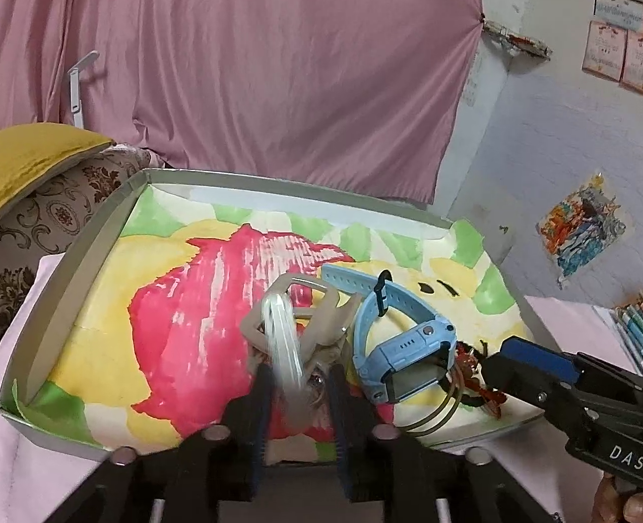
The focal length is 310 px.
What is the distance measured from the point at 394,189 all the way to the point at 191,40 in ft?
3.49

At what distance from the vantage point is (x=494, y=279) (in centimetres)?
28.4

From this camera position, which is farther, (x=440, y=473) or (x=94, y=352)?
(x=94, y=352)

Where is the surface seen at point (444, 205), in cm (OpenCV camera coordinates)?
(63.3, -29.8, 150.1)

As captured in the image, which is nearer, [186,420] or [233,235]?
[186,420]

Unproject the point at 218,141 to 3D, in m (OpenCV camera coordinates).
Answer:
(-0.397, -0.487, 1.124)

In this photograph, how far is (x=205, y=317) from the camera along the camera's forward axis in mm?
173

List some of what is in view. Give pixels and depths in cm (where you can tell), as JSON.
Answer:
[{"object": "white bracelet", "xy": [282, 342]}, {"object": "shallow tray", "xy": [68, 266], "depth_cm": 13.5}, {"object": "pink curtain", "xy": [229, 70], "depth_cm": 95.2}, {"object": "blue watch", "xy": [400, 342], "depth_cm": 13.8}]

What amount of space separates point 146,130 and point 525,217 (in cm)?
155.2

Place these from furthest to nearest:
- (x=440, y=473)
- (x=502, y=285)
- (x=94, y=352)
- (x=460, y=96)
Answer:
(x=460, y=96), (x=502, y=285), (x=94, y=352), (x=440, y=473)

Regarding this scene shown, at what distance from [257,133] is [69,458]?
3.975 feet

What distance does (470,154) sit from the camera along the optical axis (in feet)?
4.40

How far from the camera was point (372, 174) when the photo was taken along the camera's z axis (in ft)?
4.28

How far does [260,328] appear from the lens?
14.3cm

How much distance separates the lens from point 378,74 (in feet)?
3.39

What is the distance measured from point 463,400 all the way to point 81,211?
0.66 metres

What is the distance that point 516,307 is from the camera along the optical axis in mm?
252

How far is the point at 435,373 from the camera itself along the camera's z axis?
15.1 cm
